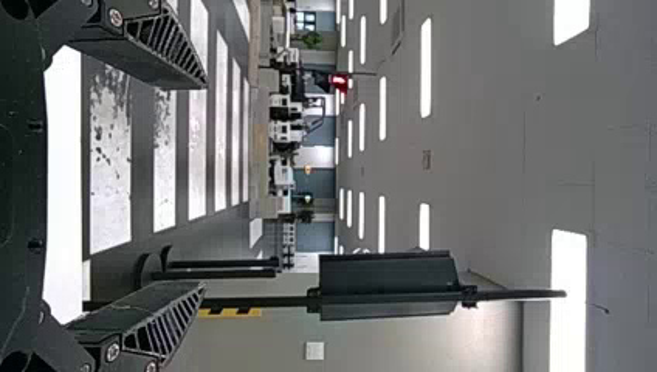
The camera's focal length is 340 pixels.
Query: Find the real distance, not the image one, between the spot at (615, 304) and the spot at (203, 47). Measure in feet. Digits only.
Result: 12.5
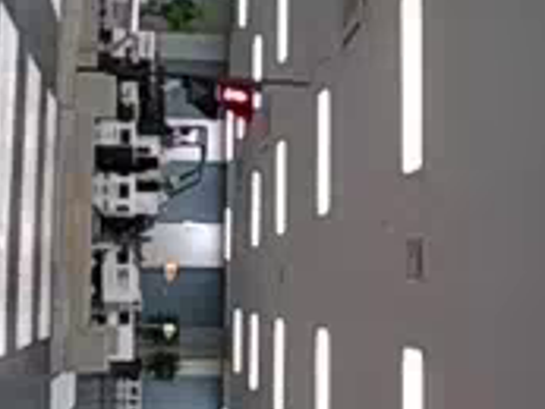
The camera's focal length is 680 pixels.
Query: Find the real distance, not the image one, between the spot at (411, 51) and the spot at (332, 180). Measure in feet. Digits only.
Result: 6.3
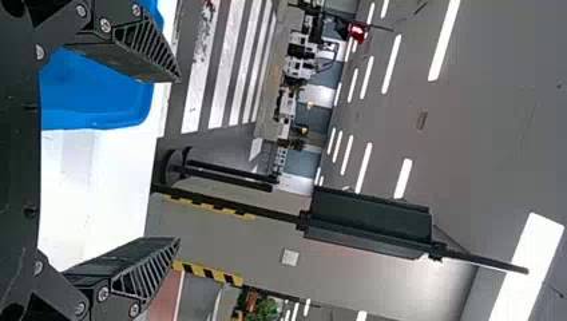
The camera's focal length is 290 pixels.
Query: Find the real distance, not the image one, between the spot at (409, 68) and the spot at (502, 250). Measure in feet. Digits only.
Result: 11.7
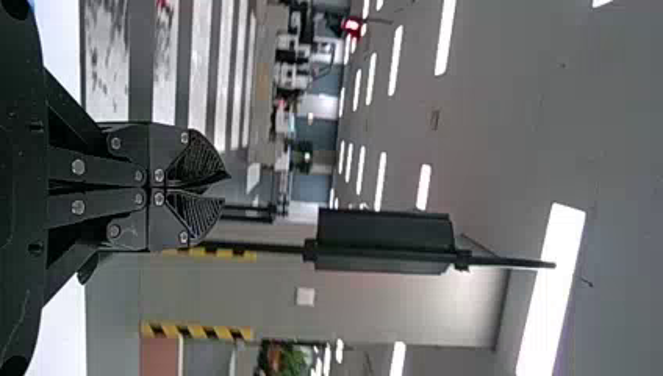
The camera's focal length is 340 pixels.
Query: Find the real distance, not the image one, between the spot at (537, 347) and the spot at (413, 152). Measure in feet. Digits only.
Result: 10.0
